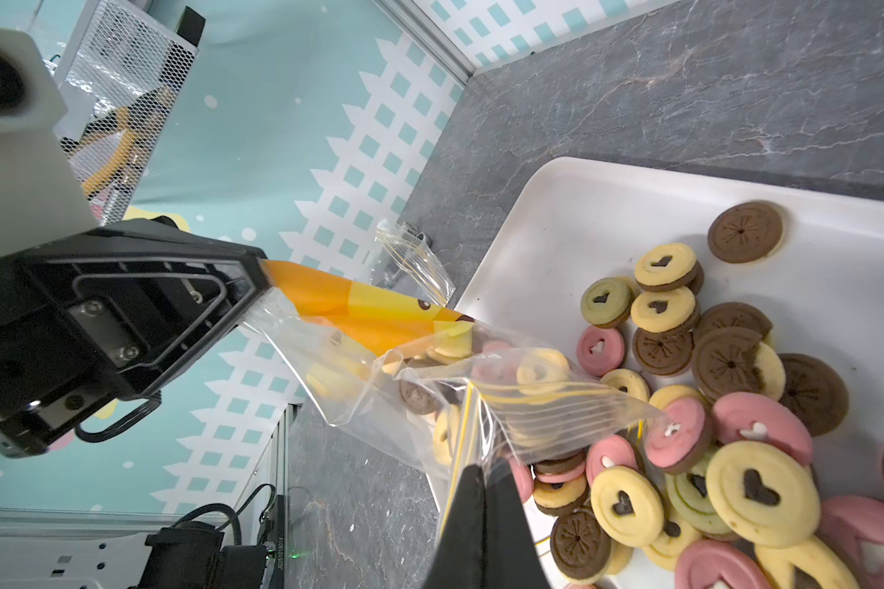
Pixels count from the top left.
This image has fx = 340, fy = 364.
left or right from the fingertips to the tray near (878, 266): right
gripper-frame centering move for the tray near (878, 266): right 16 cm, up 4 cm
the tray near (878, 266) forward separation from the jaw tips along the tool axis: 7 cm
